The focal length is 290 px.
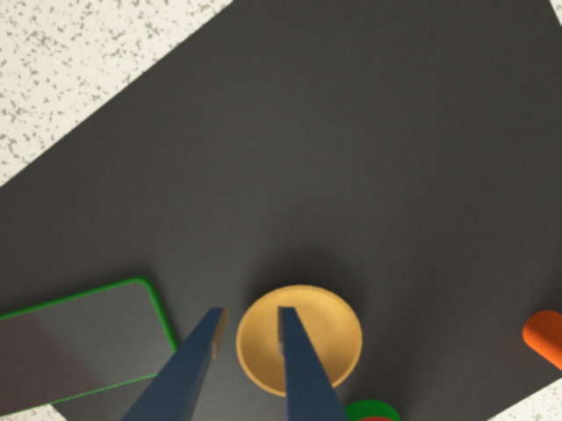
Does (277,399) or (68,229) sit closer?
(68,229)

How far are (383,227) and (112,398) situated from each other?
0.239 metres

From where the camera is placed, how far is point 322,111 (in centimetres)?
18.2

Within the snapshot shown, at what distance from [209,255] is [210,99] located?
10.3 cm

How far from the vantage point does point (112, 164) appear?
185 millimetres

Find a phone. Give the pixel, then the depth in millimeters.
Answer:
(82,344), 200 millimeters

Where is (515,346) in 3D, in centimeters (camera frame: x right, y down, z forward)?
(17.9, 10.3, 21.8)

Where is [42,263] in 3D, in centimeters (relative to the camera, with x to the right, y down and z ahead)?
(-16.3, 3.6, 19.7)

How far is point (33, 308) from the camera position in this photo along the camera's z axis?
0.641ft

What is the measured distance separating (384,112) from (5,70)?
0.765 feet

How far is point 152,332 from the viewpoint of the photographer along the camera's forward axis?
0.656ft

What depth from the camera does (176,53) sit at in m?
0.173

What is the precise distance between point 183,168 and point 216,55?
2.84 inches

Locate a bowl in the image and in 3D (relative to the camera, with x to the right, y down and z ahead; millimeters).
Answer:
(320, 324), at (29, 82, 207)

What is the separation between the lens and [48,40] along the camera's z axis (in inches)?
6.72

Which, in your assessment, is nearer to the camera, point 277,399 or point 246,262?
point 246,262

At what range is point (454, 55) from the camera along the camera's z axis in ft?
0.582

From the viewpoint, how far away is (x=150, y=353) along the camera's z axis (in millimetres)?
203
